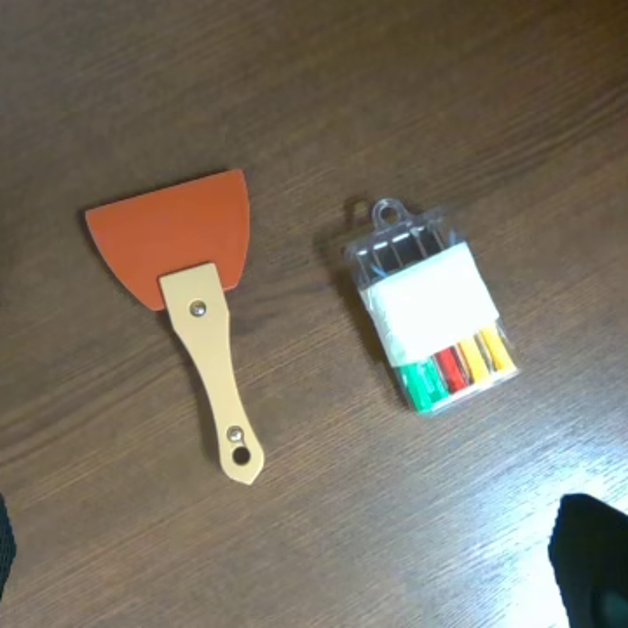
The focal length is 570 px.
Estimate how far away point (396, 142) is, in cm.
37.3
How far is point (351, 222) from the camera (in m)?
0.363
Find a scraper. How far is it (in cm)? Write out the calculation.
Position in the image: (170, 234)
Edge pixels: (162, 189), (243, 481)
Apparent size = sqrt((243 - 162)**2 + (481 - 189)**2) = 303 px
Real size ~ 18.1 cm
Depth = focal length * real size / apparent size = 570 * 18.1 / 303 = 34.0 cm
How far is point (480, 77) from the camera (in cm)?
38.2
